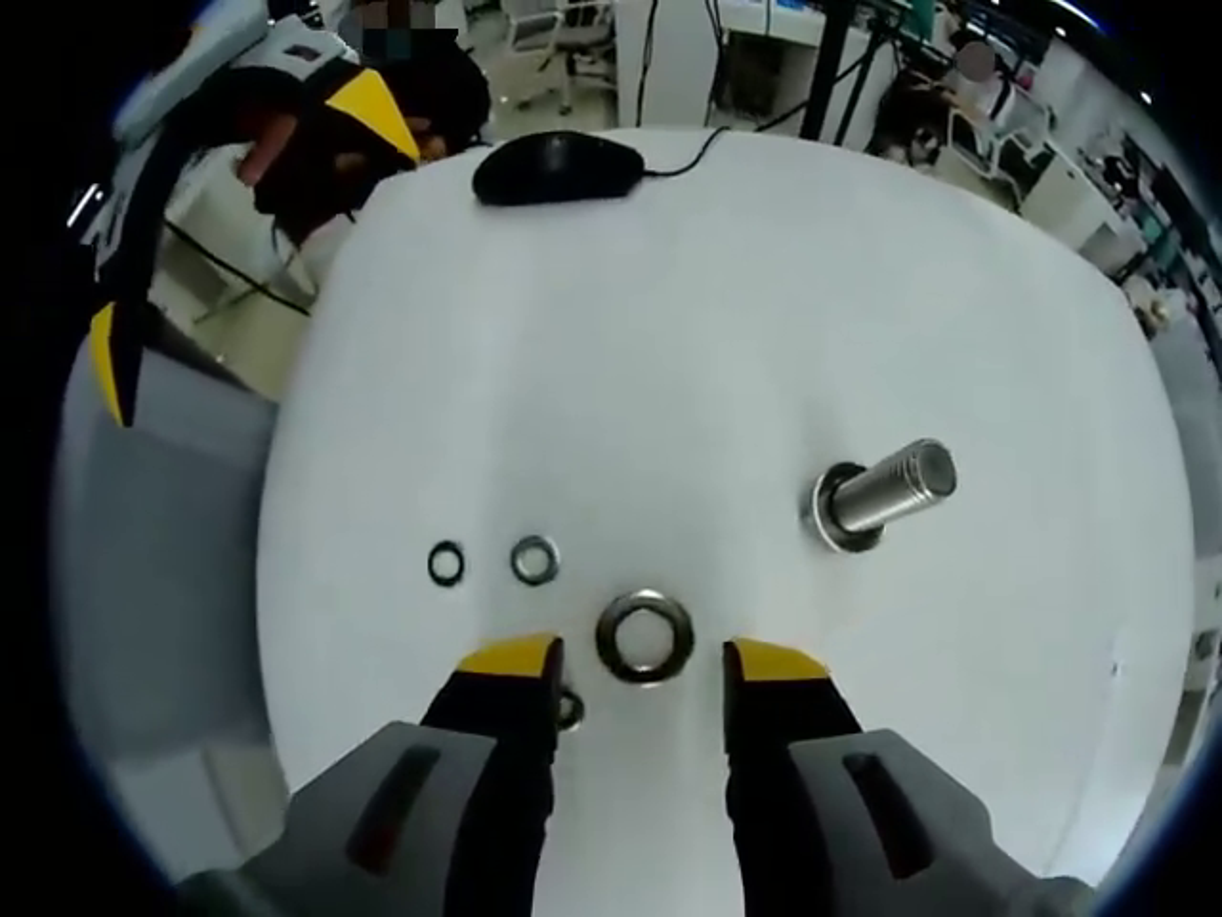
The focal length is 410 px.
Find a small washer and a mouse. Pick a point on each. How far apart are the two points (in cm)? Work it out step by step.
Small washer: at (531, 543), depth ≈ 14.7 cm
Mouse: at (548, 167), depth ≈ 18.9 cm
Difference in the image plane ≈ 20.5 cm
Depth difference = 18.9 - 14.7 = 4.2 cm
Distance = √(difference in the image plane² + depth difference²) = √(20.5² + 4.2²) = 20.9 cm
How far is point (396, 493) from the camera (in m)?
0.15
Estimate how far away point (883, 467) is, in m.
0.10
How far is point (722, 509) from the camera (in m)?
0.15
